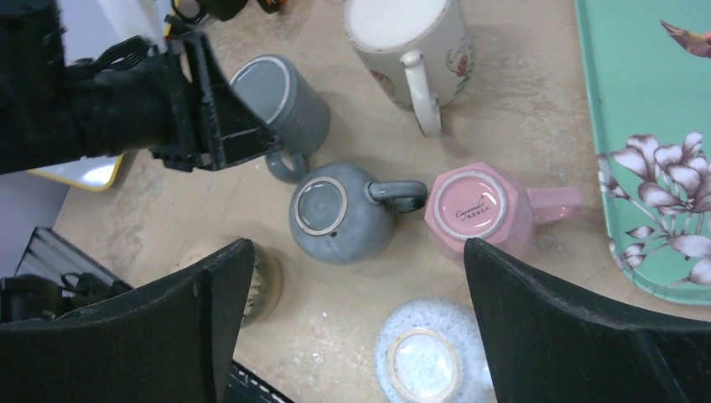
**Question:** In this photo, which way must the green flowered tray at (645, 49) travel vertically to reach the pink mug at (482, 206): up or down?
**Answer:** down

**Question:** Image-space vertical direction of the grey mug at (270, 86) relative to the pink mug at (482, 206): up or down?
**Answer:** up

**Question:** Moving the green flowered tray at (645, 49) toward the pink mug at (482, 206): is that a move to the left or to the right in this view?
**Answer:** left

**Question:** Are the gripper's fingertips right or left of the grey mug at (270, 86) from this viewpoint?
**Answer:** right

